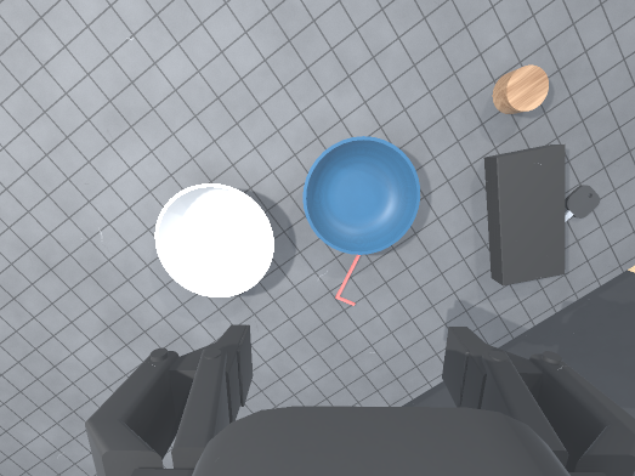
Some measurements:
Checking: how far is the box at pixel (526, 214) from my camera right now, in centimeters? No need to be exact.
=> About 31 cm.
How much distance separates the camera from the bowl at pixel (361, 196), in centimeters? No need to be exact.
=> About 32 cm.
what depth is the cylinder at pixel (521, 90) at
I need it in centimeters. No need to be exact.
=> About 29 cm.
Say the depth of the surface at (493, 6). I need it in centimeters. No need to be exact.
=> About 29 cm.
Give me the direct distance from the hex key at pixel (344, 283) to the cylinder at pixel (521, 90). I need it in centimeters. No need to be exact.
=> About 23 cm.
